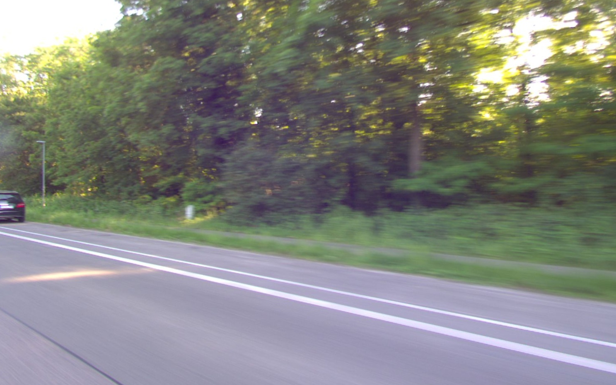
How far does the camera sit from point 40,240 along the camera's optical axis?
495 inches

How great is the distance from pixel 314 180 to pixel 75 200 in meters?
21.0

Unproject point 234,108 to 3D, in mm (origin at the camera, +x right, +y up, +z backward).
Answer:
(-3706, 4097, -20396)

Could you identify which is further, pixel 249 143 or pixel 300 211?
pixel 249 143

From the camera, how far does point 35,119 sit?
3130 cm

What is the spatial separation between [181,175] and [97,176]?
13066mm

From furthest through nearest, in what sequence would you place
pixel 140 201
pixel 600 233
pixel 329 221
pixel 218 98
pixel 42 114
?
pixel 42 114
pixel 140 201
pixel 218 98
pixel 329 221
pixel 600 233

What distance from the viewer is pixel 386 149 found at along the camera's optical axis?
1642 centimetres

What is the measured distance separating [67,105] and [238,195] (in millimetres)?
21147

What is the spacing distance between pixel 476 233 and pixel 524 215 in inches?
79.4

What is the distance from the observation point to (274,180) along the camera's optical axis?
16560mm

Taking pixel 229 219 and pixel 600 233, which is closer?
pixel 600 233

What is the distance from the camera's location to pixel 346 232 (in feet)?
44.3

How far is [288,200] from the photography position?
54.7ft

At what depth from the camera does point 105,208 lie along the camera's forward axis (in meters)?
25.4

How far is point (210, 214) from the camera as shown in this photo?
1998 centimetres

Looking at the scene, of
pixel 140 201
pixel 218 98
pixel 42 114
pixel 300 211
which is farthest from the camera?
pixel 42 114

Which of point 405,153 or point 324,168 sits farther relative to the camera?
point 405,153

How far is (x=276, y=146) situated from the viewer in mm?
18734

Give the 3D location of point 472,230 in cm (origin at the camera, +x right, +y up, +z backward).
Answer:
(472, -106, -1233)

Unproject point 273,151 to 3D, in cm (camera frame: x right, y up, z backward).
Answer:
(-156, 180, -1846)

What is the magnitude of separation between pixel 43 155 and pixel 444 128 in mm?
29668

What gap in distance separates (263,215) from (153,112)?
7.85m
